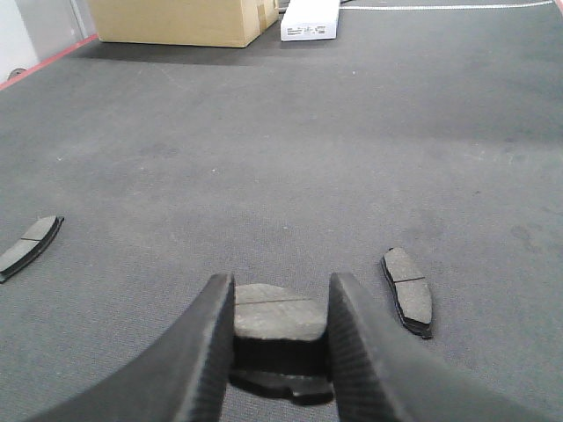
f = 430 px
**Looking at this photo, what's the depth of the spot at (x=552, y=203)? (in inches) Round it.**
Approx. 21 in

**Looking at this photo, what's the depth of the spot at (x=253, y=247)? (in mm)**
Approx. 520 mm

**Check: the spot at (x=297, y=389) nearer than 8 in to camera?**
Yes

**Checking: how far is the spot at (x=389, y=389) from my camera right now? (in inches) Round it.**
Approx. 3 in

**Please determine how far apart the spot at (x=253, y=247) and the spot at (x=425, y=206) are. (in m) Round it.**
Approx. 0.22 m

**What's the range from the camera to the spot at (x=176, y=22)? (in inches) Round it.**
Approx. 44 in

